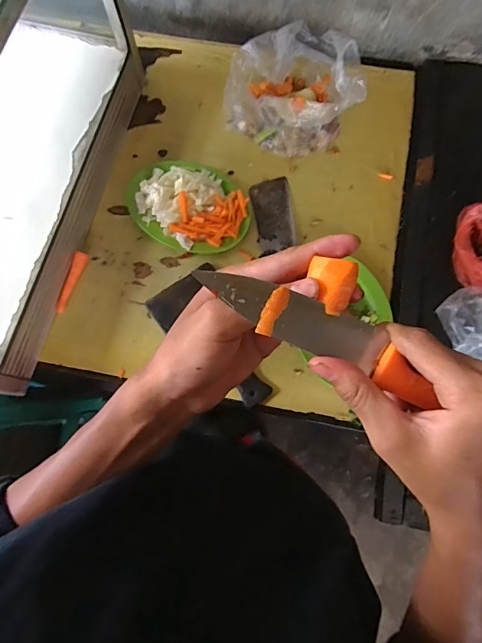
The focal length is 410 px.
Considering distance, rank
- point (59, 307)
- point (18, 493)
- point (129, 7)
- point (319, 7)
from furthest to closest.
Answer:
point (129, 7) > point (319, 7) > point (59, 307) > point (18, 493)

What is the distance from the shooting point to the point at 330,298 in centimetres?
22.2

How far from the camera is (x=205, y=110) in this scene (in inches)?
35.15

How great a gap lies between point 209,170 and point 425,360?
2.346 ft

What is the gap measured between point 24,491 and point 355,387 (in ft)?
0.83

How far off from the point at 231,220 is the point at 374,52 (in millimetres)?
569

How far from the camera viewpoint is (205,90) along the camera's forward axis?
0.91 meters

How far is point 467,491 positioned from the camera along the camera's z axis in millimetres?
214

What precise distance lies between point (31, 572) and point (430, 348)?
22.9cm

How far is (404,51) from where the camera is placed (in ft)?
3.03

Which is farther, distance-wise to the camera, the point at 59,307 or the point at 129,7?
the point at 129,7

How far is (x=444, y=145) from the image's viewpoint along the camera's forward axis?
0.86 metres

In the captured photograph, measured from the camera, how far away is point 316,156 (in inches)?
33.46

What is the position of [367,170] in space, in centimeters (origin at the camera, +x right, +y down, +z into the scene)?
(26.3, -31.5, 84.0)

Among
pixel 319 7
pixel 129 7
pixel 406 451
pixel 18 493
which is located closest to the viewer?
pixel 406 451

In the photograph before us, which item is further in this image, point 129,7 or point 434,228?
point 129,7

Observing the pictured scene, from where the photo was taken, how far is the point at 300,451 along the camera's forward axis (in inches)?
60.84

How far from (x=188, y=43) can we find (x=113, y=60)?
0.23m

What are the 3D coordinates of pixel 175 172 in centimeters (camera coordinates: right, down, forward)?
(-13.1, -29.9, 80.6)

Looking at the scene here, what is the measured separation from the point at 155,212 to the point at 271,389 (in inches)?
15.82

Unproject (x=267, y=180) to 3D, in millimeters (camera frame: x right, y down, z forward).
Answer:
(54, -293, 836)

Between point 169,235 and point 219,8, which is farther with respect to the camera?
point 219,8

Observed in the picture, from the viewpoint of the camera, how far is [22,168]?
2.568 ft
